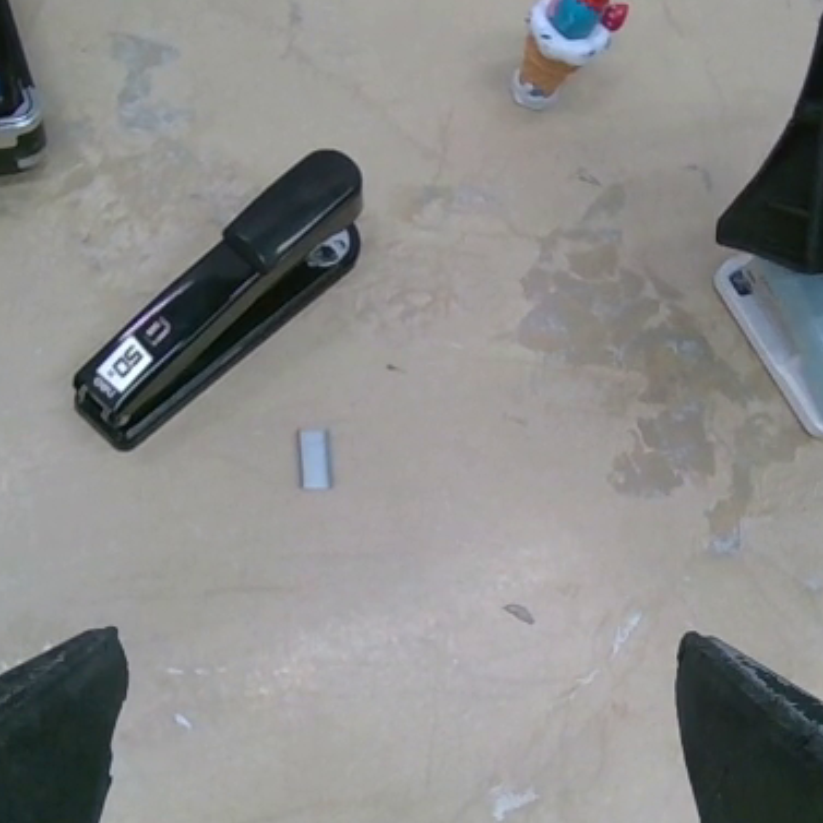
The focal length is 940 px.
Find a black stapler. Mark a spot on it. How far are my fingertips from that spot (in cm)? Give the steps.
Where the fingertips would meet: pixel (400, 649), depth: about 14.8 cm
Black stapler: pixel (284, 252), depth: about 37.7 cm
Ahead = object depth - fingertip depth = 37.7 - 14.8 = 22.9 cm
Right of the fingertips: about -5.9 cm
Down from the fingertips: about -12.2 cm
Distance = sqrt(ahead^2 + right^2 + down^2) = sqrt(22.9^2 + (-5.9)^2 + (-12.2)^2) = 26.6 cm
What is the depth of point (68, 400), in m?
0.39
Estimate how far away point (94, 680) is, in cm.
13.1
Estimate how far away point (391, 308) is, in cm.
44.2
